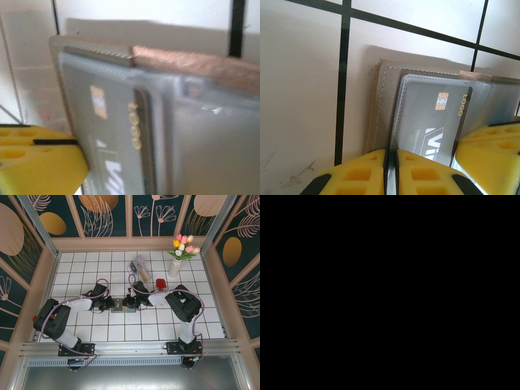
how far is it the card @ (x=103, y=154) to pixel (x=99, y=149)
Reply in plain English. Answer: In the real scene, the card @ (x=103, y=154) and pixel (x=99, y=149) are separated by 0.4cm, point to point.
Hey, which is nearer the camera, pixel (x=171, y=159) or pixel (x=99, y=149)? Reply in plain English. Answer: From the camera's viewpoint, the closer of pixel (x=171, y=159) and pixel (x=99, y=149) is pixel (x=171, y=159).
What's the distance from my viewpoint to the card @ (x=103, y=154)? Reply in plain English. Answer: From the lens, the card @ (x=103, y=154) is about 11.3cm away.
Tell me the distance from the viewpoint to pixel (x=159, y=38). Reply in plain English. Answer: The distance between the camera and pixel (x=159, y=38) comes out to 8.6cm.
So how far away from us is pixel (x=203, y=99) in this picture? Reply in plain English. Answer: The distance from the camera to pixel (x=203, y=99) is 6.9cm.
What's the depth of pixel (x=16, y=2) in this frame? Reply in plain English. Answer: The depth of pixel (x=16, y=2) is 17.9cm.
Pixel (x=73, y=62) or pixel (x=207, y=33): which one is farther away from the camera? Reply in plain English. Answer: As for pixel (x=73, y=62) and pixel (x=207, y=33), the farther away is pixel (x=73, y=62).
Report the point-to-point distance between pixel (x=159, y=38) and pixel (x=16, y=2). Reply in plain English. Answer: Measured in 3D, the distance from pixel (x=159, y=38) to pixel (x=16, y=2) is 12.7cm.
